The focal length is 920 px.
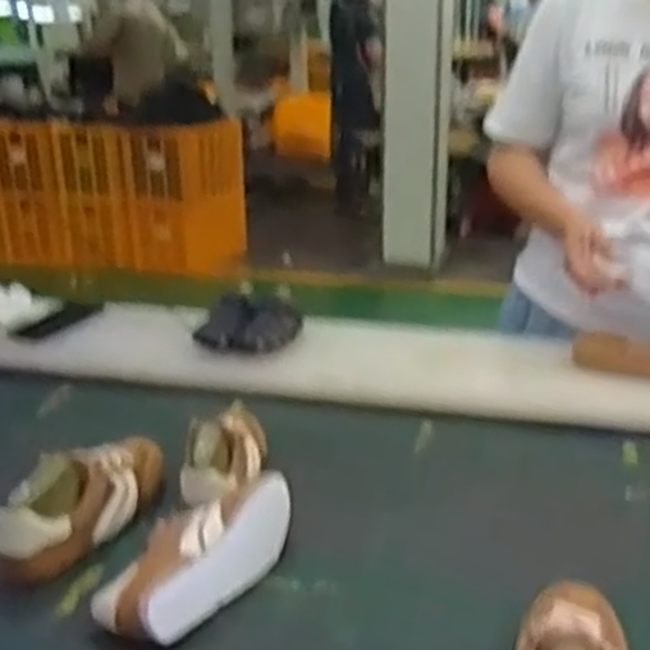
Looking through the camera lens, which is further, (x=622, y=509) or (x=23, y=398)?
(x=23, y=398)

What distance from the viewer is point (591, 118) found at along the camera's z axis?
55.35 inches

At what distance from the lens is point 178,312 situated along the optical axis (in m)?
1.45

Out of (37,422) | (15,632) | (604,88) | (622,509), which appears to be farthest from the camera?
(604,88)

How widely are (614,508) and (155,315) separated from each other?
0.77 m

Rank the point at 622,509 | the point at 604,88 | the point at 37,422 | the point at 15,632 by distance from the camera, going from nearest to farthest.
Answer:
the point at 15,632
the point at 622,509
the point at 37,422
the point at 604,88

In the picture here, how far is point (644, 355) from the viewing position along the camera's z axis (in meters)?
1.28

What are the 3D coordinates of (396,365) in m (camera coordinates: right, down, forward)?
(0.108, 0.062, 1.395)

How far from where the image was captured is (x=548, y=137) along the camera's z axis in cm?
145.4

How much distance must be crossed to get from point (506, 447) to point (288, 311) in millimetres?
405

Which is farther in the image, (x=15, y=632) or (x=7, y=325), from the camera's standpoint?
(x=7, y=325)

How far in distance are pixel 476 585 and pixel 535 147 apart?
0.83 metres

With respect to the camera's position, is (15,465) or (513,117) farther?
(513,117)

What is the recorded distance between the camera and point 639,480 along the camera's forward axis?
1109 mm

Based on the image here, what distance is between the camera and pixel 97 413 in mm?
1286

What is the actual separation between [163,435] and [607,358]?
2.076 feet

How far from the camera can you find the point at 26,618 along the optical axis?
842 millimetres

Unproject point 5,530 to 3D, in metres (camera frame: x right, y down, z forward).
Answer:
(-0.312, 0.201, 0.887)

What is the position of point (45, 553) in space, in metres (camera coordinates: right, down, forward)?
(-0.276, 0.225, 0.892)

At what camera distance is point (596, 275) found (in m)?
1.27

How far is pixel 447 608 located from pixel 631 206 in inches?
30.22

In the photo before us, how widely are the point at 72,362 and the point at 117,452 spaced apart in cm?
41.5

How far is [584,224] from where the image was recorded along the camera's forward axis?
1273 mm
